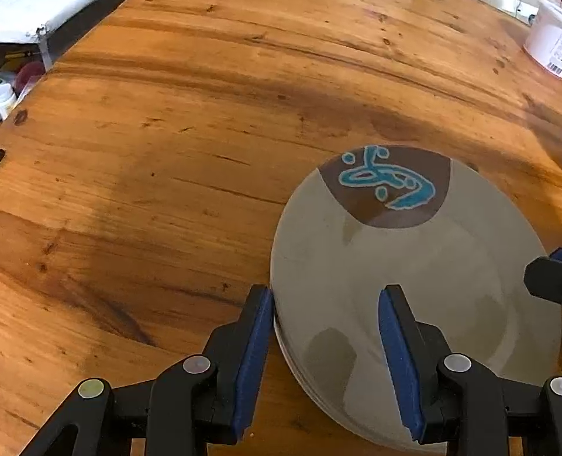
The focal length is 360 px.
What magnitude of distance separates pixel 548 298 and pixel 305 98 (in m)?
0.195

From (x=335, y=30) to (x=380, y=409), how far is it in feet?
1.036

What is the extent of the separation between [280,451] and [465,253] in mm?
123

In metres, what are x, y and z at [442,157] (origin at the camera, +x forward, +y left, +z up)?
(0.171, -0.084, 0.036)

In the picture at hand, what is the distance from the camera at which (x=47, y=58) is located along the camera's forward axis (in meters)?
0.320

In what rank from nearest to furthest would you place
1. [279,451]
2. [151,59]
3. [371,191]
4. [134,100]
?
[279,451] < [371,191] < [134,100] < [151,59]

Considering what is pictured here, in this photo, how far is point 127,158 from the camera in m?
0.191

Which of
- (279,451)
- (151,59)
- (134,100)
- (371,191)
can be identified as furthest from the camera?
(151,59)

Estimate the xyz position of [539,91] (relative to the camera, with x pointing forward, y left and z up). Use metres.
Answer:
(0.329, -0.310, 0.163)

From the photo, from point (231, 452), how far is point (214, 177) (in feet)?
0.451

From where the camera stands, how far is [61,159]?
18.5 centimetres

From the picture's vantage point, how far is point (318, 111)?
0.762ft

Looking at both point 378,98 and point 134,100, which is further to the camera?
point 378,98

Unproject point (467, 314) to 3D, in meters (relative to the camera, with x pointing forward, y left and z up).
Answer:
(0.141, -0.081, -0.040)

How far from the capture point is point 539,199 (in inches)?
8.83

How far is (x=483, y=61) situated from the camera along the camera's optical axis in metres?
0.331

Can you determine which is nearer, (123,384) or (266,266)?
(123,384)

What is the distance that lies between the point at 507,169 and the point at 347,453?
0.231m

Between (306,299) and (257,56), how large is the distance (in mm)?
208

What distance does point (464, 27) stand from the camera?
38.4 cm

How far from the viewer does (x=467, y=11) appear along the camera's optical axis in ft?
1.418

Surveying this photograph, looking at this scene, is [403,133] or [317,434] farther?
[403,133]

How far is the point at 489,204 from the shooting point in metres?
0.164
